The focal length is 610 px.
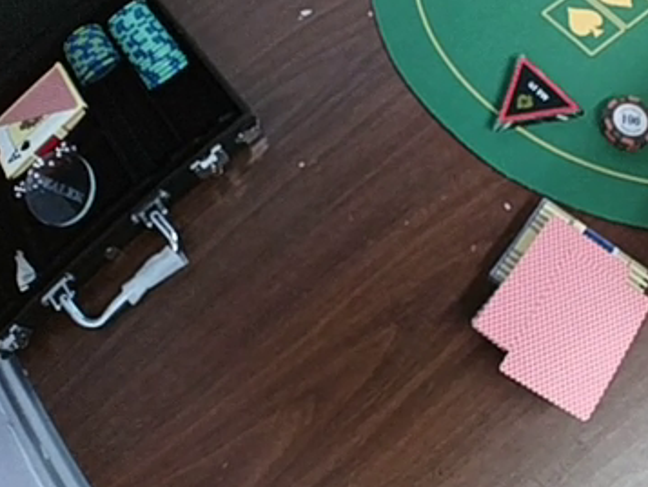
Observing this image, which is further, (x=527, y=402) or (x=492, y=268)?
(x=492, y=268)

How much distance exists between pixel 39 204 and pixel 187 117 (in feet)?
0.47

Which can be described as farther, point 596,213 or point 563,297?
point 596,213

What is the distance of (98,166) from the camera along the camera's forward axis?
1.549 ft

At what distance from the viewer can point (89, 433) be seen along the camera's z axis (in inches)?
16.80

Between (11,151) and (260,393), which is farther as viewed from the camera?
(11,151)

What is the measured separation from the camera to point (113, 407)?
42.8cm

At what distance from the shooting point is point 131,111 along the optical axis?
1.554 ft

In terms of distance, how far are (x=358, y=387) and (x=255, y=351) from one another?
0.251 feet

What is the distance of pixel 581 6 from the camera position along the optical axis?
0.45 m

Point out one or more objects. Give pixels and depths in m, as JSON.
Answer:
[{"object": "yellow-blue card box", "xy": [527, 237], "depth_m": 0.382}]

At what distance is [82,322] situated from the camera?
1.426 ft

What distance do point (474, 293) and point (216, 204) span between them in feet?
0.66

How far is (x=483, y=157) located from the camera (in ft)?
1.39

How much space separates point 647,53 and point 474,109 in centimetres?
15.4

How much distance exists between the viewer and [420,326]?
40.0cm

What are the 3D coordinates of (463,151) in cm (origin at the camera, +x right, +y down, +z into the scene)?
(10.0, -6.7, 43.0)

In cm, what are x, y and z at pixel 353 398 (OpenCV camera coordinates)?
(1.8, 10.2, 39.5)
